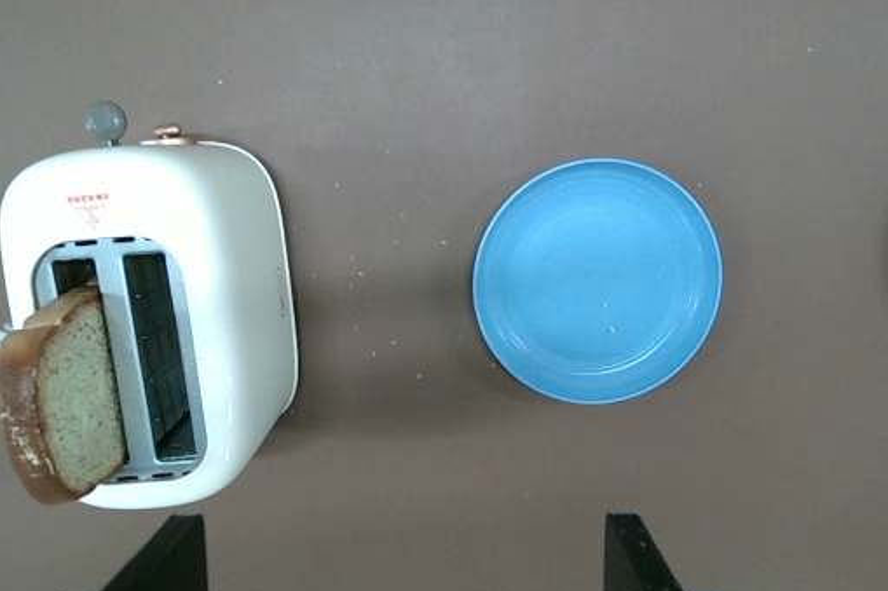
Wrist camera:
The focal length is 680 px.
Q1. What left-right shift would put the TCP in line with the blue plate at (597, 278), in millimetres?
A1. Looks like 129 millimetres right.

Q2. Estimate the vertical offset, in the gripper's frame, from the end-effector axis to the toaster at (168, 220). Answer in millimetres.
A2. It's 73 millimetres up in the gripper's frame.

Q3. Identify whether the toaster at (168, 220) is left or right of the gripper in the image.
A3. left

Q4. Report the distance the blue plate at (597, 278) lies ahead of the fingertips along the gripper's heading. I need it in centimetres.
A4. Estimated 39.2 centimetres.

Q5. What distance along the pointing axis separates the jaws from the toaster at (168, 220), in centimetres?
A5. Around 22.9 centimetres to go.

